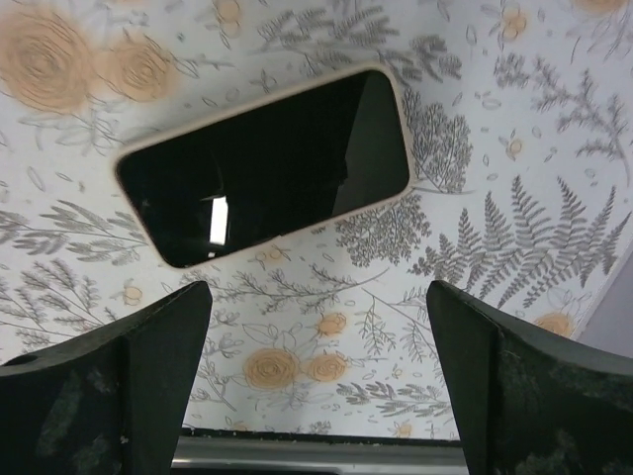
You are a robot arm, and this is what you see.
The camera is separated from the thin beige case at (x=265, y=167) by 8 inches.
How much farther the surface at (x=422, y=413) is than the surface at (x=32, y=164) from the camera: 5 inches.
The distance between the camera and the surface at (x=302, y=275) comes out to 10 inches.
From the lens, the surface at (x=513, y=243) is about 10 inches away.
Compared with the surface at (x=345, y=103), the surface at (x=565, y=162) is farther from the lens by 2 inches.
